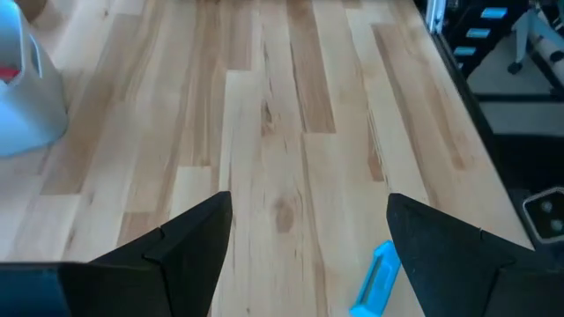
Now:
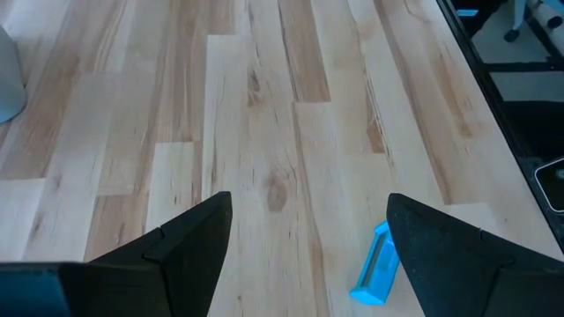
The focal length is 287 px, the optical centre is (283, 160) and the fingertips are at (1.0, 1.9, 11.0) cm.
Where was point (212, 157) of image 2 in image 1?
[228, 180]
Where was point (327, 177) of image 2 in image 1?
[331, 202]
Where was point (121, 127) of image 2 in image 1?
[147, 151]
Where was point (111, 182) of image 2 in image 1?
[137, 201]
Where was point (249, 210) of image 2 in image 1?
[259, 230]
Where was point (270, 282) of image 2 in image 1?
[276, 297]
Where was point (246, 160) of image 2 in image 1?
[258, 184]
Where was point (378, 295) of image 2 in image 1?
[374, 311]
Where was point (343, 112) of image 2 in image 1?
[346, 143]
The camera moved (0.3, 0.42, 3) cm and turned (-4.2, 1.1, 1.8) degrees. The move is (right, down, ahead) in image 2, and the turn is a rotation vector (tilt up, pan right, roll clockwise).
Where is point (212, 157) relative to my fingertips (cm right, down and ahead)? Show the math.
In image 1: (228, 180)
Lens distortion: small, but the point shifts too little to triangulate reliably
Depth: about 26.6 cm
Right of the camera = (x - centre x) * depth / focal length = (212 - 283) * 26.6 / 287 = -6.6 cm
Down from the camera = (y - centre y) * depth / focal length = (157 - 160) * 26.6 / 287 = -0.3 cm
From the fingertips = (right, down, depth) - fingertips = (-6.6, -0.3, 26.6) - (1.0, 1.9, 11.0) = (-7.6, -2.2, 15.6) cm
Would closing now pinch that exact spot? no
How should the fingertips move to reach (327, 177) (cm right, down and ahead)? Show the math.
In image 1: (331, 202)
Lens distortion: small
Corrected for the turn = (331, 202) rotated by (4.2, -1.1, -1.8) degrees = (326, 179)
Disparity in y = 179 - 177 = 2 px, too small to triangulate
Depth: about 26.7 cm
Right of the camera = (x - centre x) * depth / focal length = (327 - 283) * 26.7 / 287 = 4.1 cm
Down from the camera = (y - centre y) * depth / focal length = (177 - 160) * 26.7 / 287 = 1.6 cm
From the fingertips = (right, down, depth) - fingertips = (4.1, 1.6, 26.7) - (1.0, 1.9, 11.0) = (3.1, -0.3, 15.7) cm
Would closing now pinch that exact spot? no
